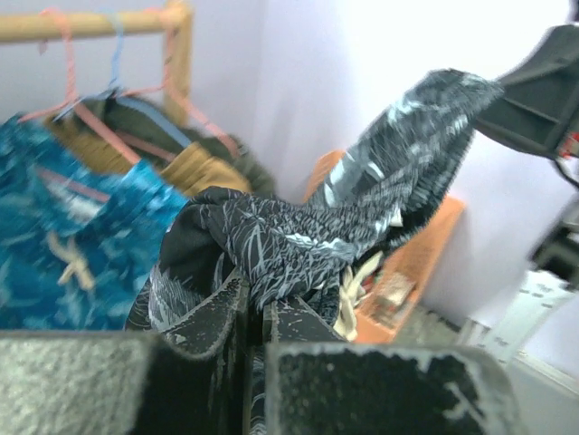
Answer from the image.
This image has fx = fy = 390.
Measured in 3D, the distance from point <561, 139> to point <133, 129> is 59.7 cm.
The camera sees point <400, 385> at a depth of 3.2 cm.
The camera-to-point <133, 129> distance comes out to 65.5 cm.
